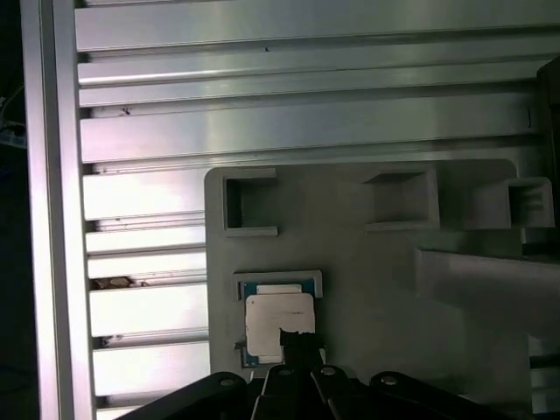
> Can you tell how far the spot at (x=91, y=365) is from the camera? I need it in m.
0.234
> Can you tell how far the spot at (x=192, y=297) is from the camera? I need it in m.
0.236
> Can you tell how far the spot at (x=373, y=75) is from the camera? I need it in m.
0.247
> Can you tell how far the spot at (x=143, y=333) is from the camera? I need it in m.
0.236
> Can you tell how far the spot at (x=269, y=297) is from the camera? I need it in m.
0.218
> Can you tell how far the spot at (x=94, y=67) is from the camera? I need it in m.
0.242
